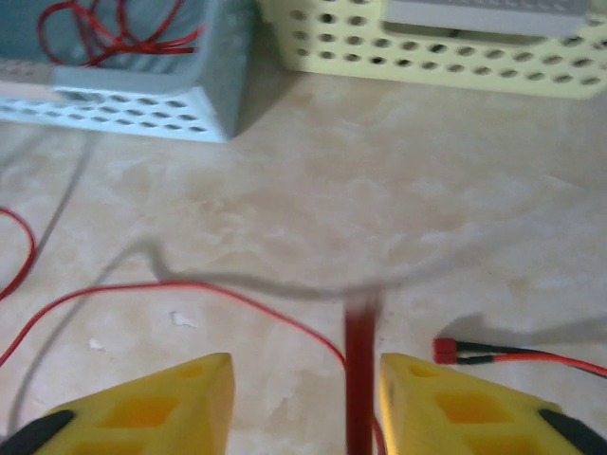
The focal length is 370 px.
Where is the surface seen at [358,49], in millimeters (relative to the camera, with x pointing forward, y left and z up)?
(204, -30, 100)

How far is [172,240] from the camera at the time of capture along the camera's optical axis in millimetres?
223

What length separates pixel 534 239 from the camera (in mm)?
211

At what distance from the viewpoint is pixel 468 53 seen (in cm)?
19.4

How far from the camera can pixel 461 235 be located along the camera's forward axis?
214mm

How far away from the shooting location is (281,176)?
22.7 cm

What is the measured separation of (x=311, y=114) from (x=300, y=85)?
21mm

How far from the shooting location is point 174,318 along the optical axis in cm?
21.4

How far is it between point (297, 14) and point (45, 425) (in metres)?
0.19

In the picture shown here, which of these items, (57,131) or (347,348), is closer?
(347,348)

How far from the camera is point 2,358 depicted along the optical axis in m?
0.21

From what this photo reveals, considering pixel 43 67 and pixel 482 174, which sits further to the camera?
pixel 482 174

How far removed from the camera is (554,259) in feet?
0.68

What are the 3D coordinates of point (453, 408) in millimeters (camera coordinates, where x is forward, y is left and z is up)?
(70, -28, -33)

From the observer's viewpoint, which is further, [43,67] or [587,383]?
[587,383]

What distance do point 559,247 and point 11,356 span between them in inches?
12.64

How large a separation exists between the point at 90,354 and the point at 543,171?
28.5 cm

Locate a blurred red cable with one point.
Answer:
(358,352)
